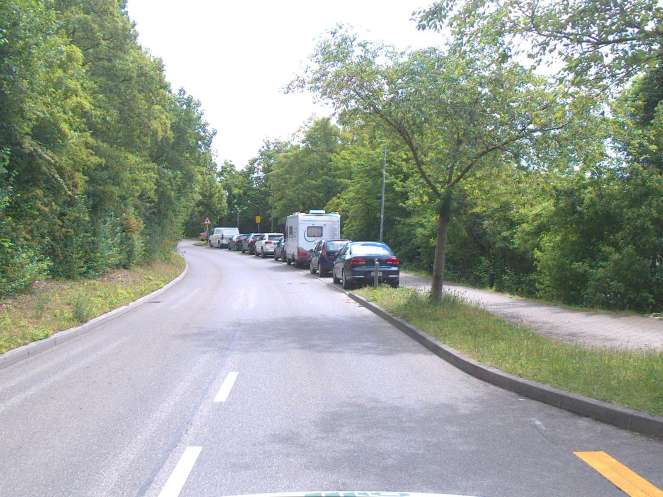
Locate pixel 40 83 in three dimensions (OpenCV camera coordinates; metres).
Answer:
(-5.14, -2.79, 11.75)

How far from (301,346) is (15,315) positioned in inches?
198

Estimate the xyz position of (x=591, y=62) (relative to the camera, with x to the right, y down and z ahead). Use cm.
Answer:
(299, -205, 775)

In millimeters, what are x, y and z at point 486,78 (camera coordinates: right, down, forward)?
(2579, -2693, 11147)

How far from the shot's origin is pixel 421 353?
9.48 m

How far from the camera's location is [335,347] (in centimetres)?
1010

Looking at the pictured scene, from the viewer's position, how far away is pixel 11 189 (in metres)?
12.6

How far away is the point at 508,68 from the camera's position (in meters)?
6.97

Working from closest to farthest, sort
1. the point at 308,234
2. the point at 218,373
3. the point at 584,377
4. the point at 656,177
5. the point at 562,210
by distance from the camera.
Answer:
the point at 584,377 → the point at 218,373 → the point at 656,177 → the point at 562,210 → the point at 308,234

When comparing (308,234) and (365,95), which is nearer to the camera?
(365,95)

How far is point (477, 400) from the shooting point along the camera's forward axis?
667 cm

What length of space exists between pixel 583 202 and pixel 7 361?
13.2 m

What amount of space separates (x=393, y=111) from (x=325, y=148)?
48038mm

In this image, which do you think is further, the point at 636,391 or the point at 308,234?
the point at 308,234

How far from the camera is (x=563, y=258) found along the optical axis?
16.3 meters

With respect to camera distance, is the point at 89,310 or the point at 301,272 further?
the point at 301,272

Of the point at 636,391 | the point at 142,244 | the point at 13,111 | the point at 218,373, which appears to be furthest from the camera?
the point at 142,244

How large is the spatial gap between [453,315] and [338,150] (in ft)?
162

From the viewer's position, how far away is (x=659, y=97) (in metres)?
16.3

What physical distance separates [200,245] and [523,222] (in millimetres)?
54092

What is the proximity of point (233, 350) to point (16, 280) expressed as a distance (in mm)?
5766

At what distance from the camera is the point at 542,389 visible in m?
6.72

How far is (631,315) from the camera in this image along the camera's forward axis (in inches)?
506
